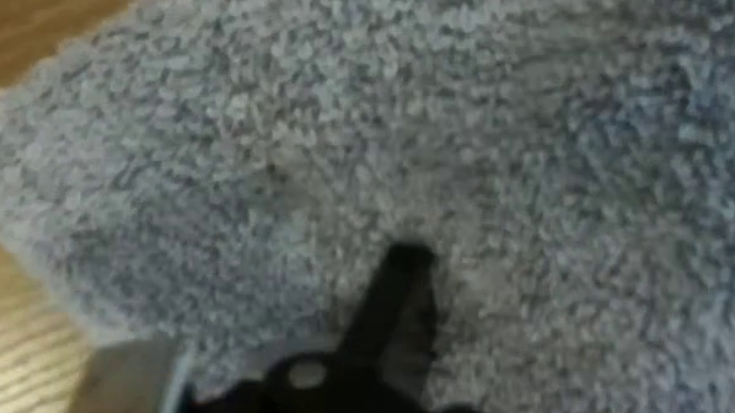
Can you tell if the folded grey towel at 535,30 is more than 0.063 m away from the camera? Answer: yes
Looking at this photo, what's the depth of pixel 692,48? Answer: 0.135 m
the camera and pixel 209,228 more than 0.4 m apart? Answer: no
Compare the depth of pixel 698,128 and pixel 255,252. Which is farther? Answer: pixel 255,252
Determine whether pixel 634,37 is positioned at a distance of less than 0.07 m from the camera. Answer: no
